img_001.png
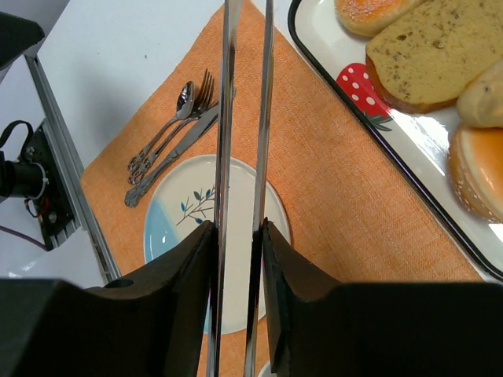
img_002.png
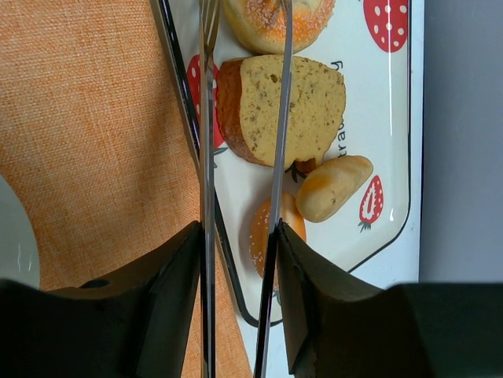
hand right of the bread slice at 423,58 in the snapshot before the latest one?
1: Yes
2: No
2
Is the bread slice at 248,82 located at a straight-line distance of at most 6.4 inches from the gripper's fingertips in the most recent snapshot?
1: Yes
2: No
1
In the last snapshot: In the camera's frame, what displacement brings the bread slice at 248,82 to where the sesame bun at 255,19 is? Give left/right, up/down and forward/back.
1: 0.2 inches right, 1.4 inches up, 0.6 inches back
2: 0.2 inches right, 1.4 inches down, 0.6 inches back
1
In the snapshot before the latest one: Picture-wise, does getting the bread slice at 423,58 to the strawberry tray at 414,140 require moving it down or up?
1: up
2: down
2
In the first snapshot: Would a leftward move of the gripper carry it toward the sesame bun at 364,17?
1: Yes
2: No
2
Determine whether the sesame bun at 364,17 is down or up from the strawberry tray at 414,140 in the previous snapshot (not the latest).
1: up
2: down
1
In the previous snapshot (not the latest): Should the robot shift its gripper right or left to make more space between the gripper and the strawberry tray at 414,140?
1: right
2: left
2
